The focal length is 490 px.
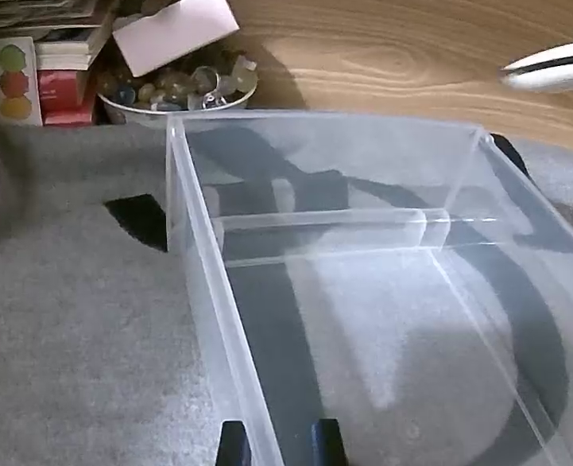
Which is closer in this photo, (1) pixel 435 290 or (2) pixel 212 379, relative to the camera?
(2) pixel 212 379

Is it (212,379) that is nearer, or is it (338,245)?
(212,379)

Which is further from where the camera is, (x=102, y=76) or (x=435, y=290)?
(x=102, y=76)

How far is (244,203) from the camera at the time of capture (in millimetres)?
231

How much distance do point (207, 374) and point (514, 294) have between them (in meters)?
0.152

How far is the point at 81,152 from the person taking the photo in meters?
0.258

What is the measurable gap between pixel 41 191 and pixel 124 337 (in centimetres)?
11.1

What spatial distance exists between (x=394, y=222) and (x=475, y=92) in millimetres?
246

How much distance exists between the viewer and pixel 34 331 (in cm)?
19.0

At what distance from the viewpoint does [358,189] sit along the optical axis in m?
0.244

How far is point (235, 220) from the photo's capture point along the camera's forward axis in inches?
9.22

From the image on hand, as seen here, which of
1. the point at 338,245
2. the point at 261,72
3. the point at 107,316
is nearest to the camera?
the point at 107,316

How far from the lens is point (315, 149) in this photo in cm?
22.3

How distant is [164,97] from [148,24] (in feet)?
0.159

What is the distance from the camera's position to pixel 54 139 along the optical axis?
0.254 m

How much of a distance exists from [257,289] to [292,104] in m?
0.225

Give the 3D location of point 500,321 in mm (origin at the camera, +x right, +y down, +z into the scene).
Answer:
(110, 43, 232)

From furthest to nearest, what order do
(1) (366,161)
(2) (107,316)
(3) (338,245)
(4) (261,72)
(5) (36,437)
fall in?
(4) (261,72)
(3) (338,245)
(1) (366,161)
(2) (107,316)
(5) (36,437)

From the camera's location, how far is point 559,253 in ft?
0.635

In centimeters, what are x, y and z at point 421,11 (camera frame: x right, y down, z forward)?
(11.2, -19.1, 37.3)

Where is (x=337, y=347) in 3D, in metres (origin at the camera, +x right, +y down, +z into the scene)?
(0.023, 0.050, 0.210)

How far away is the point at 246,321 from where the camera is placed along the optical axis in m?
0.213

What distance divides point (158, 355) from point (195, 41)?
192 mm
